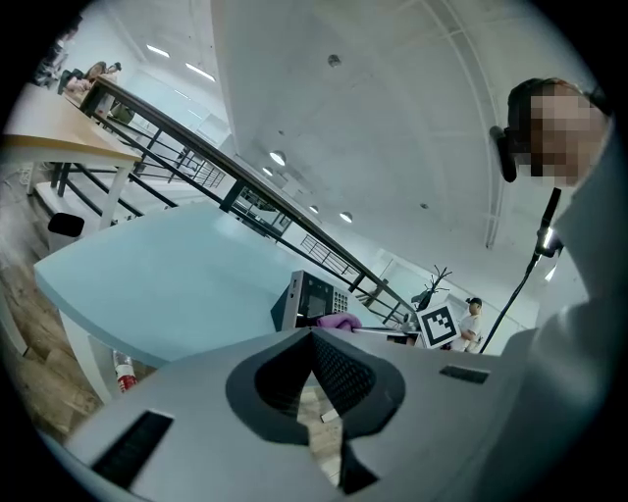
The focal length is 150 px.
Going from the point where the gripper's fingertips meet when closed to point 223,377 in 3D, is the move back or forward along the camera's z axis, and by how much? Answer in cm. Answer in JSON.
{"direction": "back", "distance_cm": 6.8}

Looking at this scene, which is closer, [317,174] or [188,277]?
[188,277]

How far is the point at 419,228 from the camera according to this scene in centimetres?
400.7

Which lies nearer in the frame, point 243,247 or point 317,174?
point 243,247

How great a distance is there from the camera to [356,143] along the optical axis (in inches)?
115.50

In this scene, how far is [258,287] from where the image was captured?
35.7 centimetres

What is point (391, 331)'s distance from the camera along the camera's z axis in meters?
0.235

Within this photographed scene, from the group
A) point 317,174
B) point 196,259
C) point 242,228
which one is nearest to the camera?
point 196,259

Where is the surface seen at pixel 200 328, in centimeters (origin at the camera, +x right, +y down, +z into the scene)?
(-15.2, 10.5, 15.8)

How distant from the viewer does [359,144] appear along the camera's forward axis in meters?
2.915

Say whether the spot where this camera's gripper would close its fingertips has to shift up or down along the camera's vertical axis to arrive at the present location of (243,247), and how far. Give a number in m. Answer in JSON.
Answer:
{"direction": "up", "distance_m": 0.067}

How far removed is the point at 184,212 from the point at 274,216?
781.5cm

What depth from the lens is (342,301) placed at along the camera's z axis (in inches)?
12.35

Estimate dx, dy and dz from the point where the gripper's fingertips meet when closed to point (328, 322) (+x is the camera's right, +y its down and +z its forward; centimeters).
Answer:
(1.8, 7.1, 13.5)

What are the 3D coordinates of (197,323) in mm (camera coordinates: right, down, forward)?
(-159, 99, 162)

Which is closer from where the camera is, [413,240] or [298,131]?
[298,131]

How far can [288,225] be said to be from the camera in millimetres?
7999

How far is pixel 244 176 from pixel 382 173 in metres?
3.650

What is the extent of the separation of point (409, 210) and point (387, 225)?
1125mm

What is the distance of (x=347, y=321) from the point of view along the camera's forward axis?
272 mm

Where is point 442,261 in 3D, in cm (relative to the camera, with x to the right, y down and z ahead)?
(344.1, 27.1, 325.2)

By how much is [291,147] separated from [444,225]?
5.152 m

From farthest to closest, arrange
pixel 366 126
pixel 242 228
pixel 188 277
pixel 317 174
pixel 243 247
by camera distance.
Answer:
pixel 317 174 > pixel 366 126 > pixel 242 228 > pixel 243 247 > pixel 188 277

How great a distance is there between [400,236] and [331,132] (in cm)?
367.7

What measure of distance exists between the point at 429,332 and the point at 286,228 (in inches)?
315.12

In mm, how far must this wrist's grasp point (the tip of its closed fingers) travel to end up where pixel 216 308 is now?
198

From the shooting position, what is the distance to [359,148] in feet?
9.902
